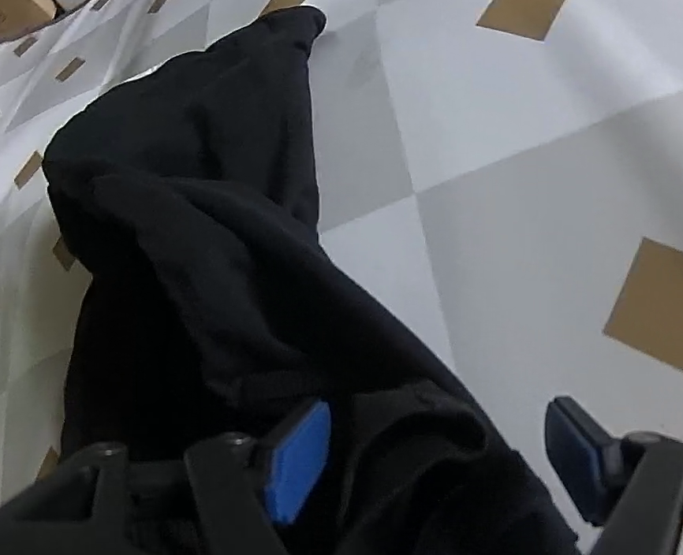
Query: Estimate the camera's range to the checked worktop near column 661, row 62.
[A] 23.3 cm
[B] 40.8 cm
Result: A
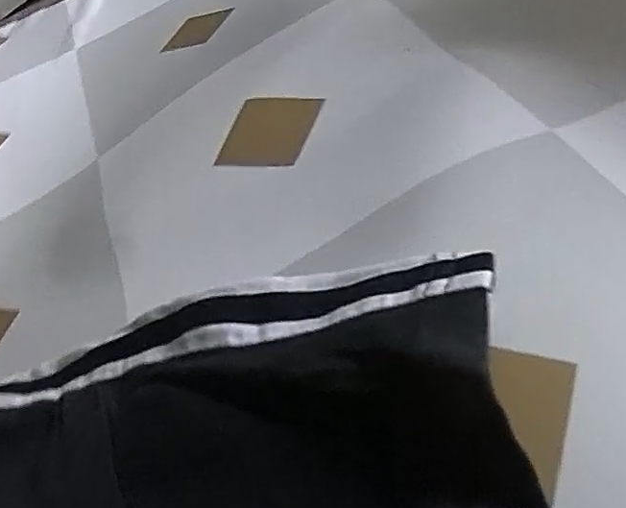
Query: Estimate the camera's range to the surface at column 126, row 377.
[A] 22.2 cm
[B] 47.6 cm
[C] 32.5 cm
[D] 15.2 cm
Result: A
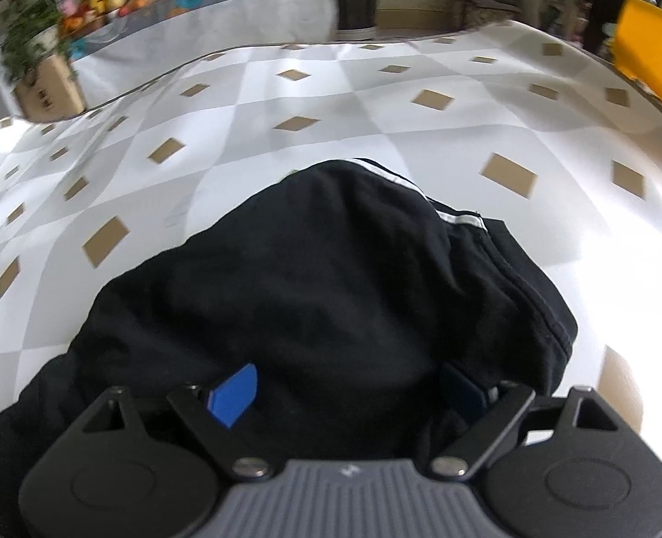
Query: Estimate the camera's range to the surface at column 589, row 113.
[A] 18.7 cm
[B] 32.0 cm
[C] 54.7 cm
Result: B
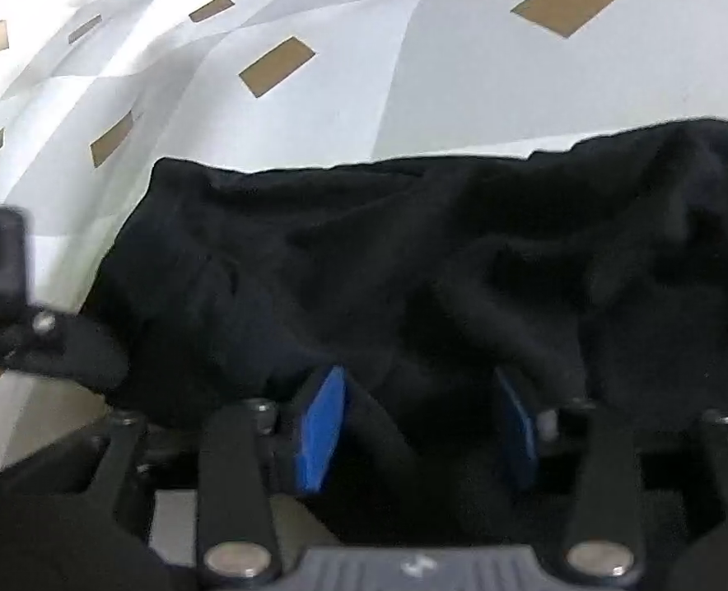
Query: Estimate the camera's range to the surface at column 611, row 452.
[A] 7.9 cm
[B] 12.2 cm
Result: A
